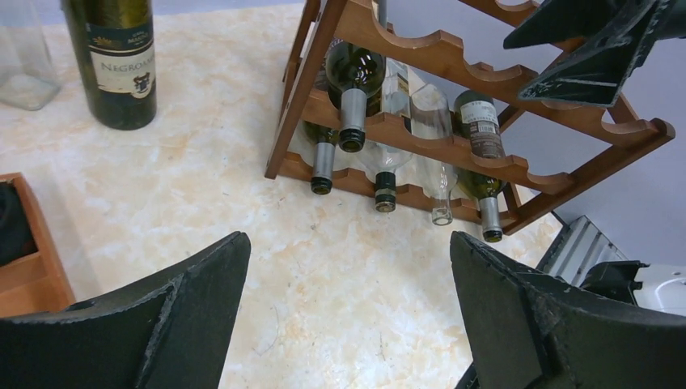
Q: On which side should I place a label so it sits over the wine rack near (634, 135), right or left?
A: right
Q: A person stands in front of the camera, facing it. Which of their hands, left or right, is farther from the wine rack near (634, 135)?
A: right
